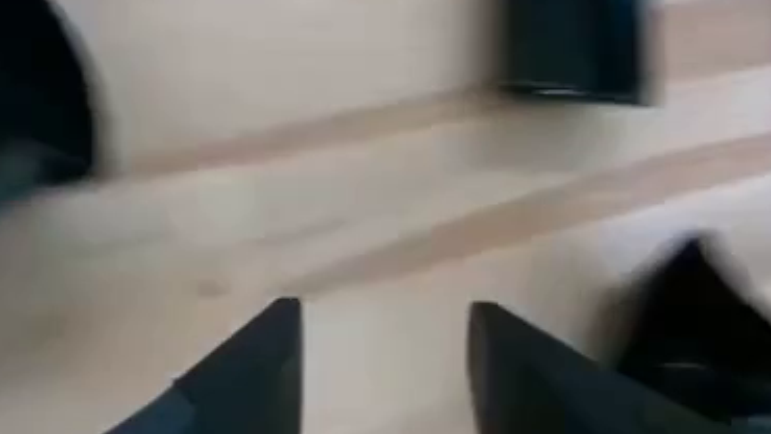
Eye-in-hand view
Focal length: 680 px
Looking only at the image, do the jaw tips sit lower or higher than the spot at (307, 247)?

In the image, the jaw tips appear lower than the spot at (307, 247).

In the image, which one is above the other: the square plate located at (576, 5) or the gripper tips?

In the image, the square plate located at (576, 5) is above the gripper tips.

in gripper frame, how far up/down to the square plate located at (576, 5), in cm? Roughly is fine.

Move the gripper 5 cm up.

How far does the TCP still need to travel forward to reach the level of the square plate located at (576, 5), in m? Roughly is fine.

Roughly 0.14 m.

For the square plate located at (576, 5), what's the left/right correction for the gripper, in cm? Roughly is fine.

It comes to 7 cm to the right.

